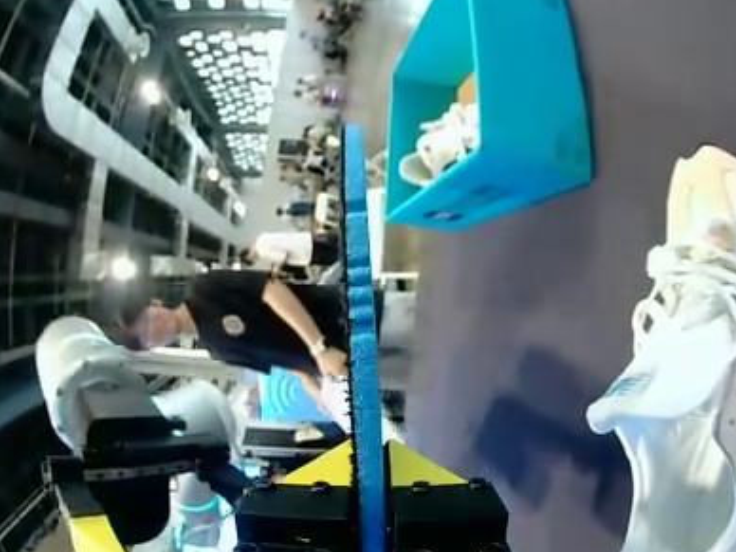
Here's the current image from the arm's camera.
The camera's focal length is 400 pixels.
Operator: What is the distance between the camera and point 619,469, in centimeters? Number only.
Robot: 28.3
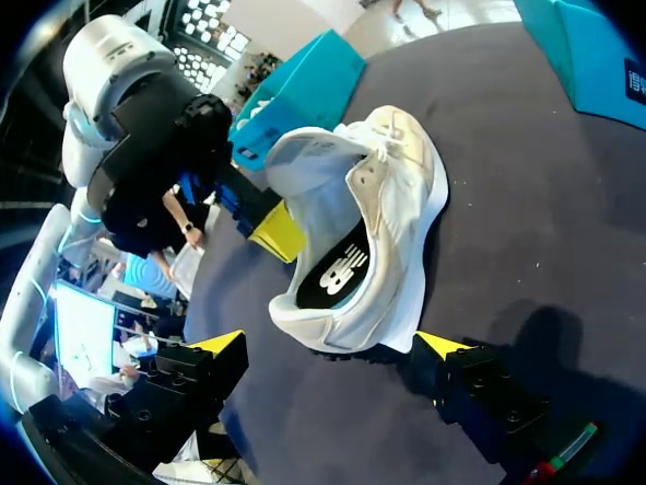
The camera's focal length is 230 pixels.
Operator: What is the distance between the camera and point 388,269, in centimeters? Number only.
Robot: 15.1
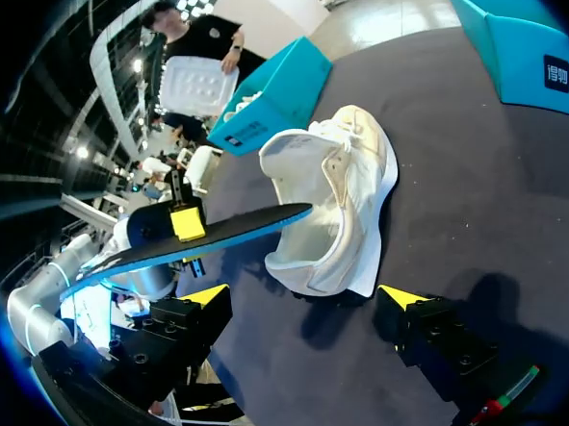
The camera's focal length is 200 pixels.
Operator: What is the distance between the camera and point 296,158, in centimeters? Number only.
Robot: 19.2
